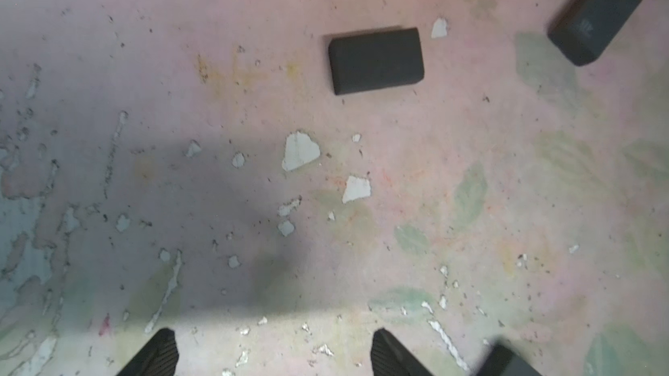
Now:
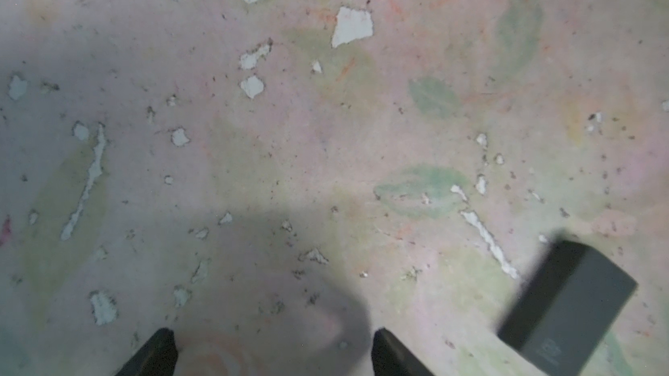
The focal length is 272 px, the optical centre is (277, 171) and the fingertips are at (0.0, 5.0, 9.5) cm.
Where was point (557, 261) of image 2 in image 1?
[494, 360]
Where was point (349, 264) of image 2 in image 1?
[348, 356]
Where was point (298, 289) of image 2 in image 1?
[311, 374]
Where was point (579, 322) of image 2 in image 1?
out of view
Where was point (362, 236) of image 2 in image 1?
[358, 336]
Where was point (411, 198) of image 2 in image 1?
[393, 310]
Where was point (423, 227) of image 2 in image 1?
[401, 331]
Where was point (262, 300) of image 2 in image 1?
out of view
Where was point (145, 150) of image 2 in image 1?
[209, 270]
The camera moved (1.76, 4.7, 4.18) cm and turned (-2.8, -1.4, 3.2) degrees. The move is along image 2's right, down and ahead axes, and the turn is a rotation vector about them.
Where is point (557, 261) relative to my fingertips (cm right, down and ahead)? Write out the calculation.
Match in image 1: (494, 360)
Lens distortion: small, but non-square pixels can throw off triangulation
Depth ≈ 9.9 cm
Right of the camera ≈ 10.2 cm
Down from the camera ≈ 3.1 cm
Offset = (right, down, depth) − fingertips = (10.2, 3.1, 9.9) − (0.0, 5.0, 9.5) = (10.2, -1.9, 0.4) cm
Would the fingertips close on that exact spot? no
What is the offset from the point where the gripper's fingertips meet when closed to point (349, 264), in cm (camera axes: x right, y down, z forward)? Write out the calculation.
Match in image 1: (348, 356)
Lens distortion: small, but non-square pixels can throw off triangulation
Depth ≈ 9.8 cm
Right of the camera ≈ 2.6 cm
Down from the camera ≈ 3.1 cm
Offset = (right, down, depth) − fingertips = (2.6, 3.1, 9.8) − (0.0, 5.0, 9.5) = (2.6, -1.9, 0.3) cm
Would the fingertips close on that exact spot? maybe
